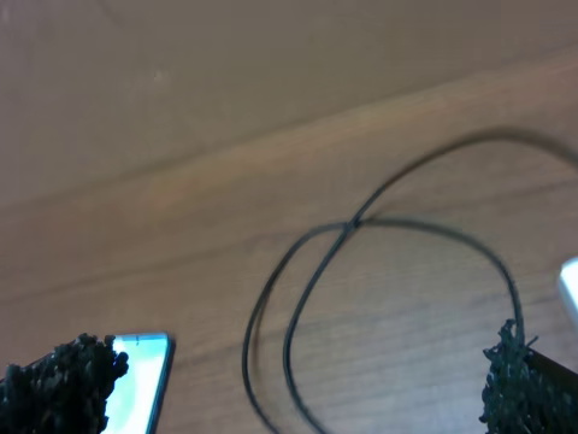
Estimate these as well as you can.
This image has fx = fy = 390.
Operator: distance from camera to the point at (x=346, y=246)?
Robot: About 36.0 cm from the camera.
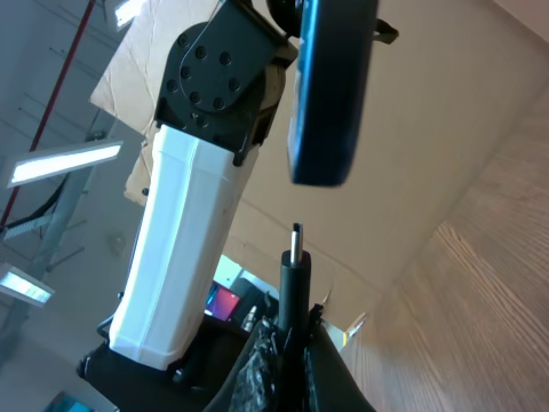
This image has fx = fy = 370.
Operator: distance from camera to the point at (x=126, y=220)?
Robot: About 399.3 cm from the camera.
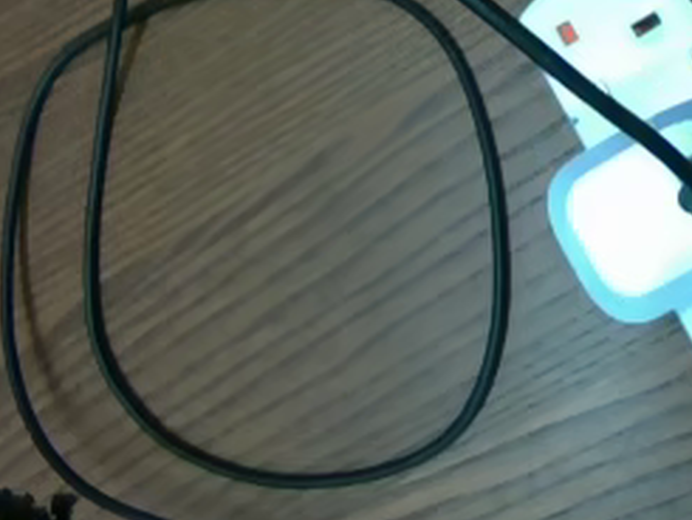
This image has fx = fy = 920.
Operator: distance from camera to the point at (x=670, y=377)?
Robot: About 28.9 cm from the camera.
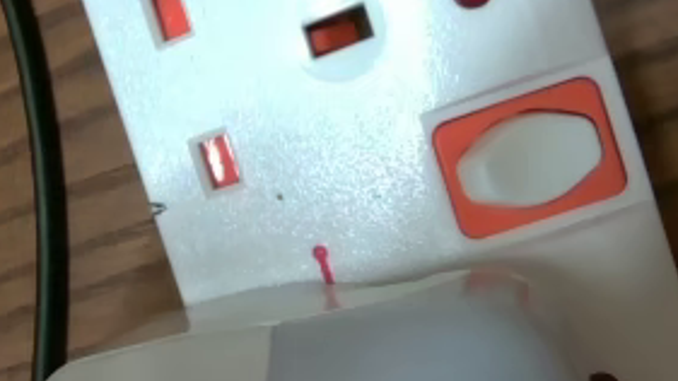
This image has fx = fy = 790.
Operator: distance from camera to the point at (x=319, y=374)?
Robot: About 7.9 cm from the camera.
